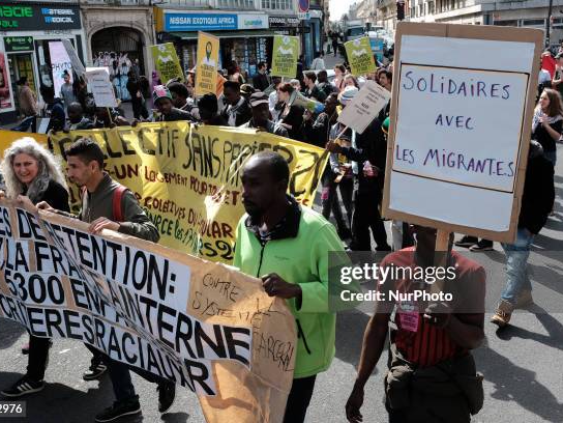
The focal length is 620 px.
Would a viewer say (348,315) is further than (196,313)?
Yes

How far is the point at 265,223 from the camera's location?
285cm

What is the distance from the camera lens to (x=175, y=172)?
5.68 metres

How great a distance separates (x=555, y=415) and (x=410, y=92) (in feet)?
8.32

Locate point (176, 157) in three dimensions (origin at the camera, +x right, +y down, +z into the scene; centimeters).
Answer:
(-97, -50, 570)

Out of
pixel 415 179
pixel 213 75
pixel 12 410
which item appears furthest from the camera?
pixel 213 75

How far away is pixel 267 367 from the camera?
275cm

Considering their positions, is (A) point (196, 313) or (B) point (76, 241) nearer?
(A) point (196, 313)

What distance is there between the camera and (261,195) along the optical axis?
2788mm

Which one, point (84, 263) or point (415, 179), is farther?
point (84, 263)

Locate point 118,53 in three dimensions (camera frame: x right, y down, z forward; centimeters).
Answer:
(-725, -702, 2752)

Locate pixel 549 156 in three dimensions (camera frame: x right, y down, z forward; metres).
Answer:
(3.22, -0.67, 7.54)

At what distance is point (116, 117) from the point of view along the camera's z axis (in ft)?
28.8

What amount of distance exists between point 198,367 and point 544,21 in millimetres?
67631

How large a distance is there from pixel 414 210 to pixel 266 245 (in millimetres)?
683

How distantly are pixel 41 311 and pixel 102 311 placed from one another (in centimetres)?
60

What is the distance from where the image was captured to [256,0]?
4132 cm

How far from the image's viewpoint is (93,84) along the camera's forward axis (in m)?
7.96

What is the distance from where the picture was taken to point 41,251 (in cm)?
388

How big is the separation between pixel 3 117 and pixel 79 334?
746 inches

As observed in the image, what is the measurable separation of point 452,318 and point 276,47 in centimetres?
1120

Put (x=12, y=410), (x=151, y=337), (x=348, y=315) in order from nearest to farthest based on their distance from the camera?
(x=151, y=337) < (x=12, y=410) < (x=348, y=315)

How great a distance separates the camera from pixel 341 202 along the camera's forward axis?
9.49 meters
